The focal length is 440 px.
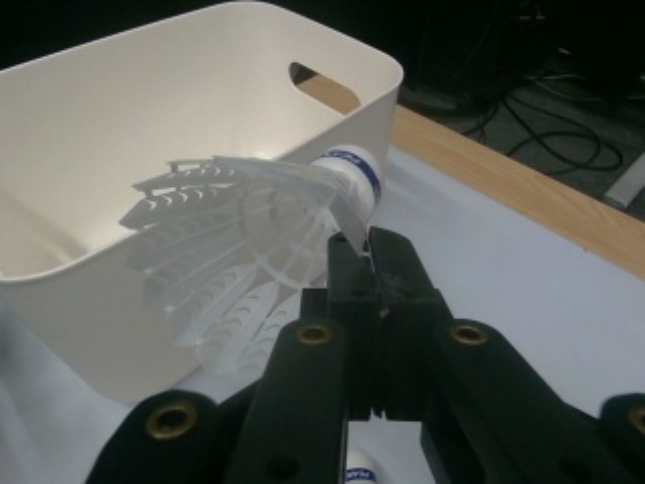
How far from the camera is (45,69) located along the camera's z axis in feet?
0.93

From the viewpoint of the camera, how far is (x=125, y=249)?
0.594ft

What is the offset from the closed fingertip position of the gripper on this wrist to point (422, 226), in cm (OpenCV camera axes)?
(8.0, -2.0, 27.5)

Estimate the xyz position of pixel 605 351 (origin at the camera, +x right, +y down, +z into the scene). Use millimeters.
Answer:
(199, 77, 306)

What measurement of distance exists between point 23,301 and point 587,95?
2000mm

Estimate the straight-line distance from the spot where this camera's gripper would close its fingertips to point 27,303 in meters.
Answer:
0.14

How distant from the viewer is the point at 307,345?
69 millimetres

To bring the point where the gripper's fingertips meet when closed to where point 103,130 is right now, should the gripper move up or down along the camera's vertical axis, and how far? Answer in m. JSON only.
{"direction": "up", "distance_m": 0.092}

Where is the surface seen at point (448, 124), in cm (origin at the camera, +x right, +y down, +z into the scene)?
(45.4, -42.5, 157.7)

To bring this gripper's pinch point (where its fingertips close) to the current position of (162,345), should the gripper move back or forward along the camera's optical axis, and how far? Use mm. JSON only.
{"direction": "forward", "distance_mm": 134}

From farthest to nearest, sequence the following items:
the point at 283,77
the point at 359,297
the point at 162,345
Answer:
1. the point at 283,77
2. the point at 162,345
3. the point at 359,297

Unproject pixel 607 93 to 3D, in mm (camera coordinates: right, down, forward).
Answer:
(1025, -533, 1564)

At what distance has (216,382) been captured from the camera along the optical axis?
0.952 feet

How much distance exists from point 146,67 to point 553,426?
355 millimetres

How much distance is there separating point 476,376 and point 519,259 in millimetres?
333

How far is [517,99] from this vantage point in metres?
1.68

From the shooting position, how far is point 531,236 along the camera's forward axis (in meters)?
0.38

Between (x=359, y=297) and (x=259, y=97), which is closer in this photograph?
(x=359, y=297)

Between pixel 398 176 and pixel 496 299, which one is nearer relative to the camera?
pixel 496 299

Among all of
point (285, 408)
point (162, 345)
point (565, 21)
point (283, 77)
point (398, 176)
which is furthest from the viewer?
point (565, 21)

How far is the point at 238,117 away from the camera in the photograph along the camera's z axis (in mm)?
409

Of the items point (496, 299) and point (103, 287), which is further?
point (496, 299)

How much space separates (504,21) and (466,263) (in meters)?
1.27

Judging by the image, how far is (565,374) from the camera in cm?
29.5

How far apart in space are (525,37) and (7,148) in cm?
172.3

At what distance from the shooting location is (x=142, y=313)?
0.709 ft

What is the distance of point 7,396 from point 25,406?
0.054 feet
